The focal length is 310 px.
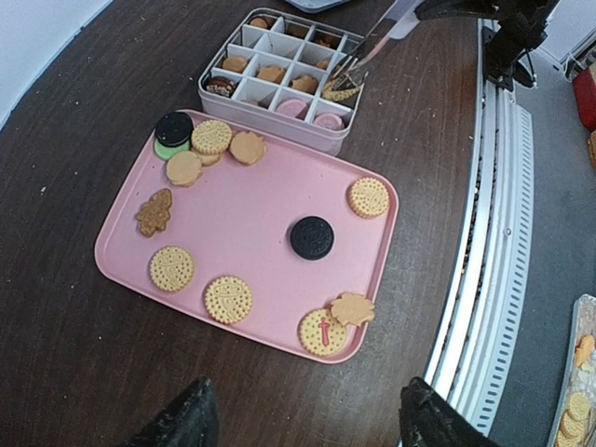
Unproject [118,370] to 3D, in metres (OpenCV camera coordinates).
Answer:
(-0.200, 0.146, 0.273)

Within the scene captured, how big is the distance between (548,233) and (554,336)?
6.34 inches

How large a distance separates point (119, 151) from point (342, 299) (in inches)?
12.62

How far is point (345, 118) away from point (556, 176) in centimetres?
41.3

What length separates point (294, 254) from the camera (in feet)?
1.089

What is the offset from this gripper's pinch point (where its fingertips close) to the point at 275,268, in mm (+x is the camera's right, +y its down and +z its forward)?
(-33, -16, 232)

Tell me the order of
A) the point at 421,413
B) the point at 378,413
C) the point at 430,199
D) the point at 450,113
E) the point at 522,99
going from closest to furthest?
the point at 421,413
the point at 378,413
the point at 430,199
the point at 450,113
the point at 522,99

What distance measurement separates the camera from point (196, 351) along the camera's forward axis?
0.293m

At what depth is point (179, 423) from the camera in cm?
6.5

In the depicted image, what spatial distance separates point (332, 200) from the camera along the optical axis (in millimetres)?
355

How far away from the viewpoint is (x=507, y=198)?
39.8 cm

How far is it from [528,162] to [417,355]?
1.215 ft

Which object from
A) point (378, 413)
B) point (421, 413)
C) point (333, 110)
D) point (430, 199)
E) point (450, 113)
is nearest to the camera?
point (421, 413)

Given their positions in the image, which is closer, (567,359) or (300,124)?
(300,124)

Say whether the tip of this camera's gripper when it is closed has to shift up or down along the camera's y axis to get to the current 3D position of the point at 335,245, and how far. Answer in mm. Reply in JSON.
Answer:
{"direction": "up", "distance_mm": 40}

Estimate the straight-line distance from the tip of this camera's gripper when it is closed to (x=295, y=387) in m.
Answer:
0.231

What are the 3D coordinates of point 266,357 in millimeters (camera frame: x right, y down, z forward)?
(-40, 126, 302)

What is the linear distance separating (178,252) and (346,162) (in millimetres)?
221

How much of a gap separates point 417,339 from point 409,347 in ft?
0.046

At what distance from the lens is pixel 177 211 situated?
0.325 metres

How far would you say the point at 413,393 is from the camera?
3.26 inches

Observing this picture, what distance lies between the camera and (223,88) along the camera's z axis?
1.074 ft

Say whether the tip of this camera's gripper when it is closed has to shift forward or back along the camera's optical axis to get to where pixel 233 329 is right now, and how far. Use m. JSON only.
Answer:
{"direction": "forward", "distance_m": 0.205}

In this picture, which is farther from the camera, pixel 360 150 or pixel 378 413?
pixel 360 150

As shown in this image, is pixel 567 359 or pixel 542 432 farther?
pixel 567 359

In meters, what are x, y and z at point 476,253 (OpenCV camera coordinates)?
(0.222, 0.026, 0.369)

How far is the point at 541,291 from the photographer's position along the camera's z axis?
367 mm
